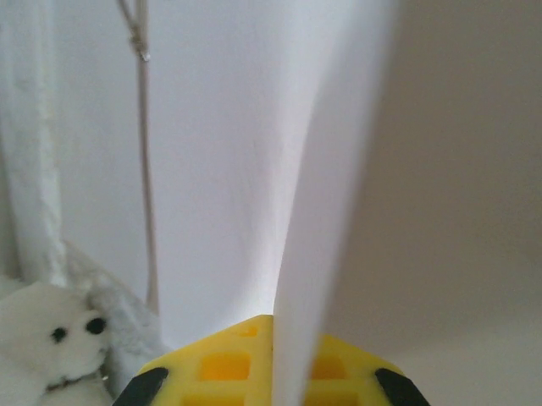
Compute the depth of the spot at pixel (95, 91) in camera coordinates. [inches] About 11.9 inches.
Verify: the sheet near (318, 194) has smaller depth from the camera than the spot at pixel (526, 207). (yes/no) no
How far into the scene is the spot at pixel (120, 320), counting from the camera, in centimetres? 34.6 centimetres.
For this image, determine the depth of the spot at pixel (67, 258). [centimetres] It's 43.9 centimetres away.
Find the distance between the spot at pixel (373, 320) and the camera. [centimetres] The depth is 14.6 centimetres.
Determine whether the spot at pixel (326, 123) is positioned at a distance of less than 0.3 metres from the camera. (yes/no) yes
